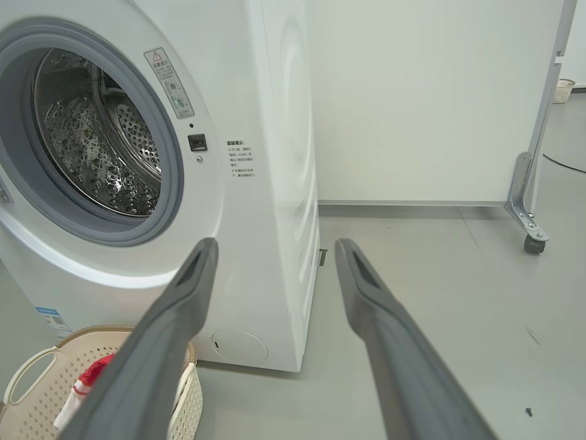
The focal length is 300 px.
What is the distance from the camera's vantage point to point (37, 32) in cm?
35.3

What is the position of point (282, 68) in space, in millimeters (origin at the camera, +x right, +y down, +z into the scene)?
(-17, -215, 439)

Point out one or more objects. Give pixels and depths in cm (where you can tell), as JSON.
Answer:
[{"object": "cream basket", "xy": [32, 391], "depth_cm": 44.9}, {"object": "red clothes", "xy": [91, 374]}, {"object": "caster", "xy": [531, 243], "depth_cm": 90.2}, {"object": "washing machine", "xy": [271, 121], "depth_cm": 37.7}]

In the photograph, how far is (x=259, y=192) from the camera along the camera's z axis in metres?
0.396

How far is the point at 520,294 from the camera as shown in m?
0.787

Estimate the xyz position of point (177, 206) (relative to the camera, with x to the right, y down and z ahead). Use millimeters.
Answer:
(-180, -23, 448)

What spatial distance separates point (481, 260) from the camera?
36.02 inches

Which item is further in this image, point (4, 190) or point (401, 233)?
point (401, 233)

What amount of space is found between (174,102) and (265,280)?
0.285 meters

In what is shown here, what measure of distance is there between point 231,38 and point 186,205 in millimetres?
231

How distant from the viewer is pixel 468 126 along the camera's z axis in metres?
0.941

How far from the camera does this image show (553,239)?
0.977 metres

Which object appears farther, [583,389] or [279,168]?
[583,389]

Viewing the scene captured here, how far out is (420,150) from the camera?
3.268ft

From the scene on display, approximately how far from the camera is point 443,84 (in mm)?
897

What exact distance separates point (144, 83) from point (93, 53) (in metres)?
0.069

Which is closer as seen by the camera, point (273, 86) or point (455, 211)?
point (273, 86)

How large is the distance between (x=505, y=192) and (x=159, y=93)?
42.24 inches
